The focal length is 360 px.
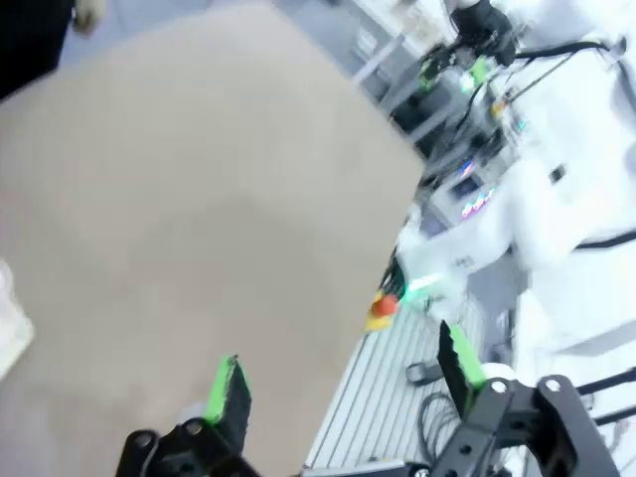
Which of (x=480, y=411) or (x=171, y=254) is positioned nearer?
(x=480, y=411)

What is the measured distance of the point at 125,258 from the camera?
35.1 cm

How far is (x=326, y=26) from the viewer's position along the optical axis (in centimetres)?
247.0

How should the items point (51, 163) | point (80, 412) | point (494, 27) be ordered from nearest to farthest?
1. point (80, 412)
2. point (51, 163)
3. point (494, 27)

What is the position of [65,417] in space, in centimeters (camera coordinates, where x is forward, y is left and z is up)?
(25.3, 24.7, -15.3)

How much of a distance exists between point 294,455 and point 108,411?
0.735ft

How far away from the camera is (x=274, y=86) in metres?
0.61

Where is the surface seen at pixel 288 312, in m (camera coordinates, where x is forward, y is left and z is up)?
(0.465, 0.048, -0.073)

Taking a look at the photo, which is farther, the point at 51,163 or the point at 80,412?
the point at 51,163

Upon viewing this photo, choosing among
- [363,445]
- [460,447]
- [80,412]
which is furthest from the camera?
[363,445]

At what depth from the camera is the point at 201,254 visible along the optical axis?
41.3 cm

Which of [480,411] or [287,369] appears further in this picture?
[287,369]

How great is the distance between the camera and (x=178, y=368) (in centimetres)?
34.9

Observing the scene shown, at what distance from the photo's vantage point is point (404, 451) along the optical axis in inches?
26.16

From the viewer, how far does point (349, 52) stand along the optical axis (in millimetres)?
2495

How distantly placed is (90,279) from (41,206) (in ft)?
0.34

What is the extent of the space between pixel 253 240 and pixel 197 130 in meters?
0.18

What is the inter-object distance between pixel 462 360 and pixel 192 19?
69.8 cm

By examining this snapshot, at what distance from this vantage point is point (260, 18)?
0.67m

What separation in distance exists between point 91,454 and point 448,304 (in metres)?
0.80

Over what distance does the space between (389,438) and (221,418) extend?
0.66 meters

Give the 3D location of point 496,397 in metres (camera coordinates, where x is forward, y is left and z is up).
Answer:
(0.086, -0.047, -0.039)

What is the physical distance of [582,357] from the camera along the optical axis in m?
0.87
